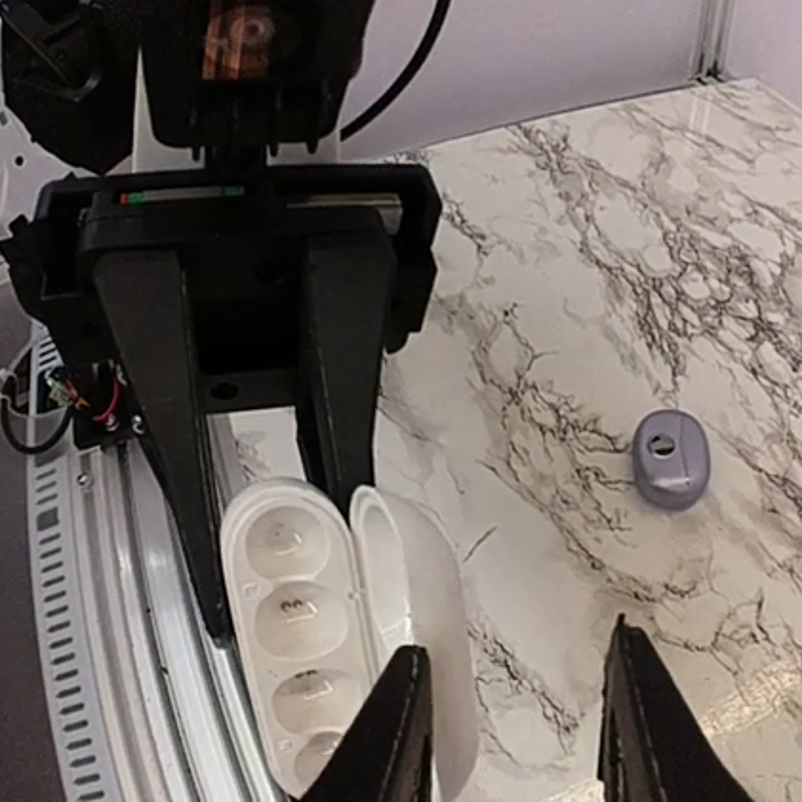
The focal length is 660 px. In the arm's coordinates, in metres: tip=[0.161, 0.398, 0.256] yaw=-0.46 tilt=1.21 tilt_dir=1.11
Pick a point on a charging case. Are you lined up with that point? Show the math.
Charging case: at (328, 597)
Going straight down, the gripper lands at: (505, 788)
Offset right in the image ≈ -0.030 m
Offset up in the image ≈ 0.013 m
Image right, in the arm's axes = (cos(yaw), sin(yaw)) = (cos(-0.46), sin(-0.46)) = (0.896, -0.444)
Image up, in the arm's axes = (-sin(yaw), cos(yaw)) = (0.444, 0.896)
Move = offset right × image right + offset up × image up = -0.030 × (0.896, -0.444) + 0.013 × (0.444, 0.896) = (-0.021, 0.025) m
Goal = tip + move = (0.161, 0.398) + (-0.021, 0.025) = (0.140, 0.423) m
Length of the move = √((-0.021)² + 0.025²) = 0.033 m
Lined up (within 0.02 m)? 0.033 ≥ 0.02, so no
